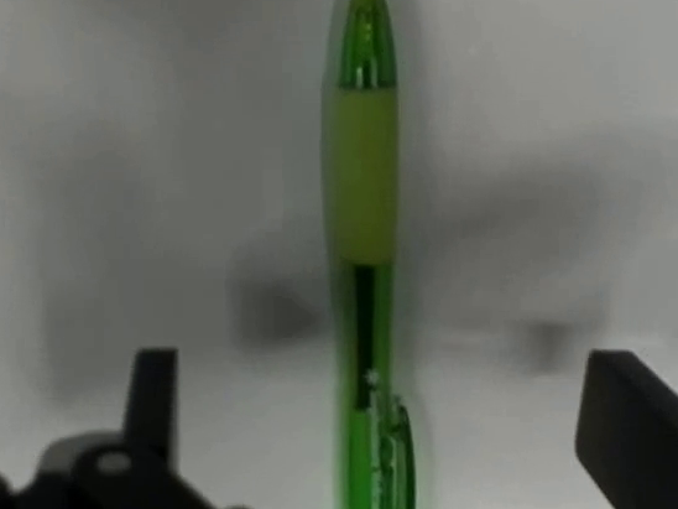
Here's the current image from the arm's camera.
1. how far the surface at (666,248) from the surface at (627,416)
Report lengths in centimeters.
4.3cm
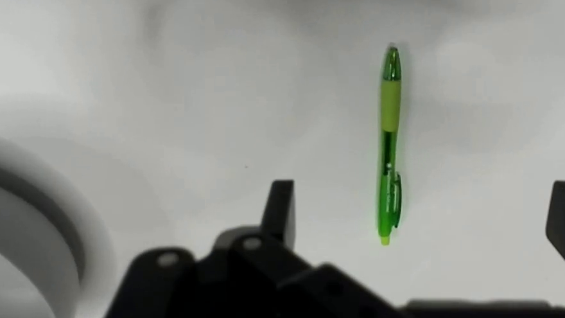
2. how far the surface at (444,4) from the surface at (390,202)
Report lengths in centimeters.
12.6cm
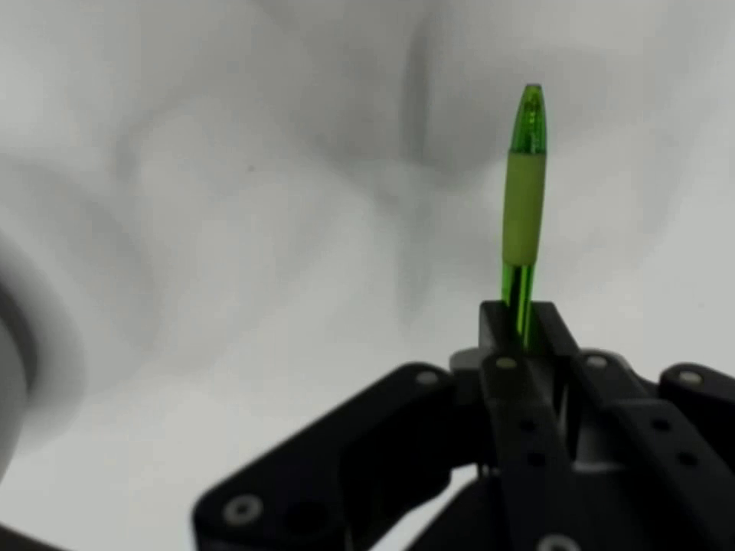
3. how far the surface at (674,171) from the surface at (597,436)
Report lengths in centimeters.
16.6cm
